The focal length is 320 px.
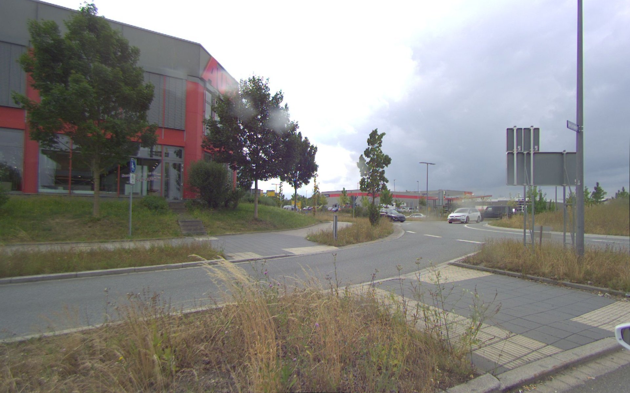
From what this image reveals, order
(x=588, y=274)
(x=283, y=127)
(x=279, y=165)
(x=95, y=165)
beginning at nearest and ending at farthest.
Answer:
(x=588, y=274)
(x=95, y=165)
(x=283, y=127)
(x=279, y=165)

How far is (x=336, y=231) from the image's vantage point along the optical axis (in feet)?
50.5

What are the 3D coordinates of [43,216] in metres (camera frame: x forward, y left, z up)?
(13.60, 11.55, -0.73)

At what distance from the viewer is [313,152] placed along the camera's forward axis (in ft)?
106

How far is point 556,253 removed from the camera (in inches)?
281

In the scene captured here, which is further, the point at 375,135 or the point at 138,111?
the point at 375,135

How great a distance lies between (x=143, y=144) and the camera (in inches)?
608

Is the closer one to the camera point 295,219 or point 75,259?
point 75,259

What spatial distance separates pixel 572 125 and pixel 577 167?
0.93 metres

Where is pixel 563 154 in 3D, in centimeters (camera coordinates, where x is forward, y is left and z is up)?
(881, -670, 116)

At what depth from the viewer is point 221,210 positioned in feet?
65.3

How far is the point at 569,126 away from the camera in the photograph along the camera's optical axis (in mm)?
7096

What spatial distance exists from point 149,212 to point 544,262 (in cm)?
1665

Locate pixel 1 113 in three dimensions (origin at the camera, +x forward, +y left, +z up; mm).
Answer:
(17553, 17172, 4448)

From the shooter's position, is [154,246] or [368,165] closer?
[154,246]

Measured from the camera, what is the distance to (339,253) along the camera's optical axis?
10.3m

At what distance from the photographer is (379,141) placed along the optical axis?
817 inches

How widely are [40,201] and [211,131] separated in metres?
8.55

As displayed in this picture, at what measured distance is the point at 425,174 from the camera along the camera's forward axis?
39.8 metres

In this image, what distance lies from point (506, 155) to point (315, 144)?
78.3 feet

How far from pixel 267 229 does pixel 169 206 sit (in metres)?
7.15

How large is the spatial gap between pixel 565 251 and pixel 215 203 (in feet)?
59.9

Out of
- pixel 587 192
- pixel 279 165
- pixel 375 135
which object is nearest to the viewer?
pixel 279 165
